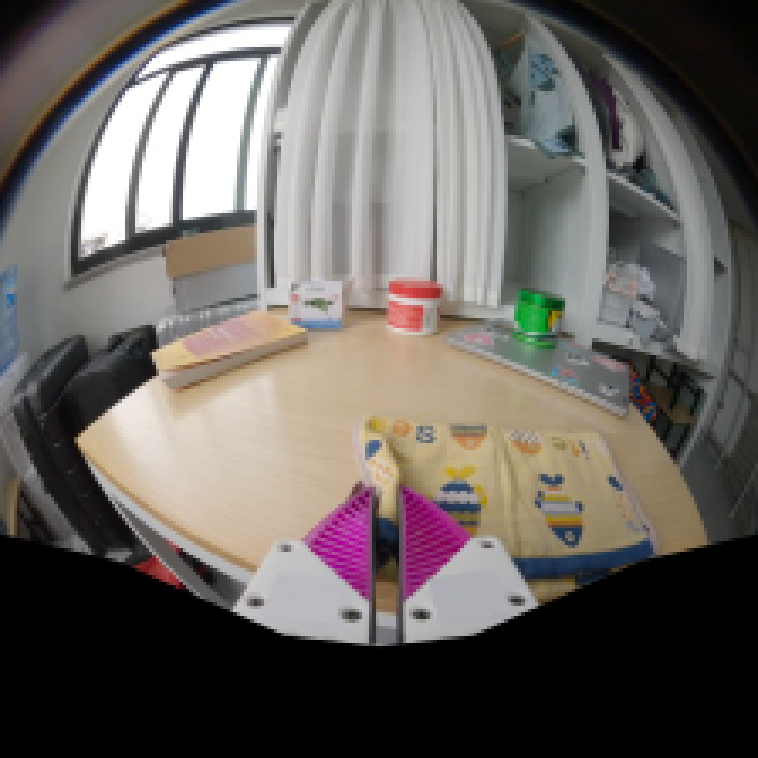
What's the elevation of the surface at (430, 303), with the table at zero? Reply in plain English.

Its height is 6.0 centimetres.

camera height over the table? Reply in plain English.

It's 16.6 centimetres up.

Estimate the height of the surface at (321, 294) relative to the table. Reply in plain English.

It's 6.4 centimetres up.

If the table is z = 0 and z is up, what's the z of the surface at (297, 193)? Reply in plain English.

Its height is 26.7 centimetres.

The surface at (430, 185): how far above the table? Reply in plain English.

Its height is 28.6 centimetres.

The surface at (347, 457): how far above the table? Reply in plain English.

It's 0.0 centimetres up.

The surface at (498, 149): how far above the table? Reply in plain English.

It's 38.7 centimetres up.

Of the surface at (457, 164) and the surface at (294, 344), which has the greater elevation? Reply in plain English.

The surface at (457, 164) is higher.

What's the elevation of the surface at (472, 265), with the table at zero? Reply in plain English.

It's 12.8 centimetres up.

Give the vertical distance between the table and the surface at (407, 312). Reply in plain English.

It's 4.3 centimetres up.

